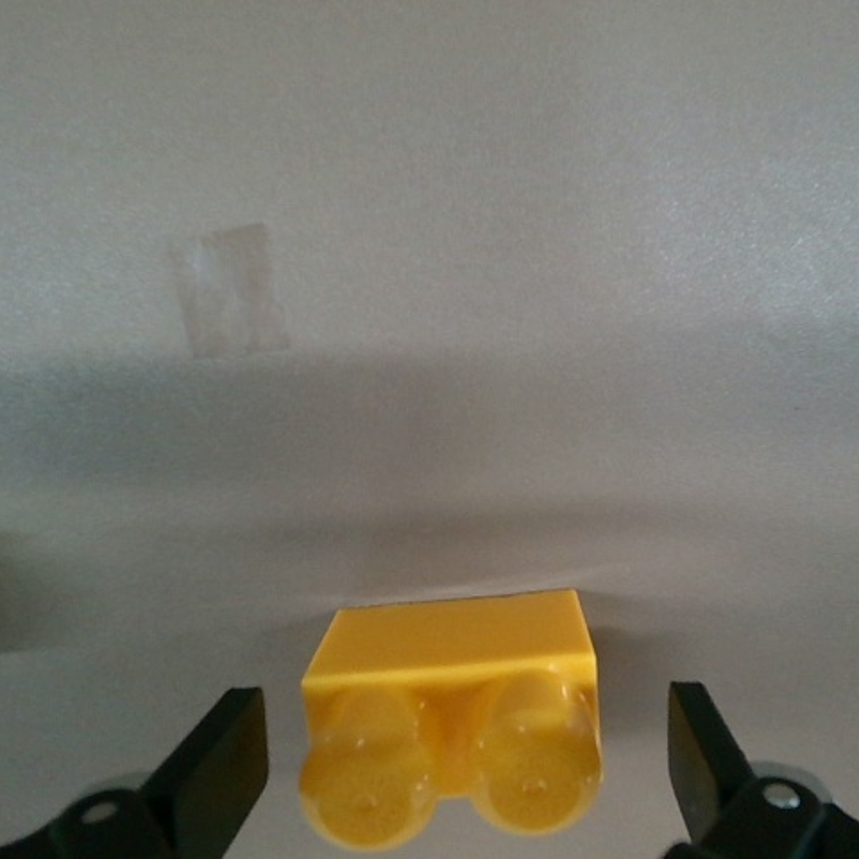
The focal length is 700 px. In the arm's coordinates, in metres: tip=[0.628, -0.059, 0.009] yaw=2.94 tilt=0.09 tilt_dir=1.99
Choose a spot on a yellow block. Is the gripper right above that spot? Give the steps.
Yellow block: pixel (455, 725)
Spot straight below the gripper: (470, 699)
Error right in the image ≈ -0.003 m
Error up in the image ≈ 0.004 m
Image right, in the arm's axes = (cos(yaw), sin(yaw)) = (cos(2.94), sin(2.94)) = (-0.980, 0.200)
Image up, in the arm's axes = (-sin(yaw), cos(yaw)) = (-0.200, -0.980)
Move = error right · image right + error up · image up = -0.003 · (-0.980, 0.200) + 0.004 · (-0.200, -0.980) = (0.002, -0.005) m
Target = tip + move = (0.628, -0.059) + (0.002, -0.005) = (0.630, -0.064) m
Distance to move = √(0.002² + (-0.005)²) = 0.005 m
Lined up (within 0.02 m)? 0.005 < 0.02, so yes
